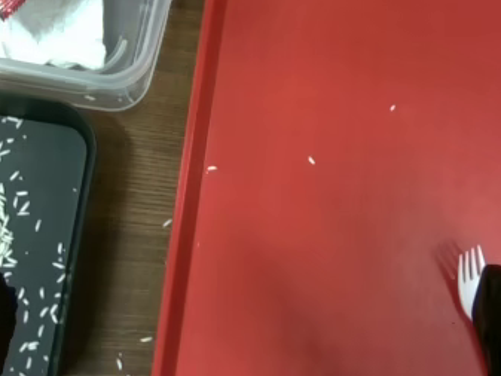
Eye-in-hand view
If the gripper moves 240 millimetres in the direction it points, is it still short of the black tray at column 46, row 158, or not? Reply YES or NO.
=> NO
How far is the fingertip position from the red tray at column 403, row 57? A rough figure will do. Spell it out.
=> two hundred seventy-seven millimetres
teleop check: sideways distance from claw to the black tray at column 46, row 158? A rough figure will do. Spell it out.
=> one hundred seventeen millimetres left
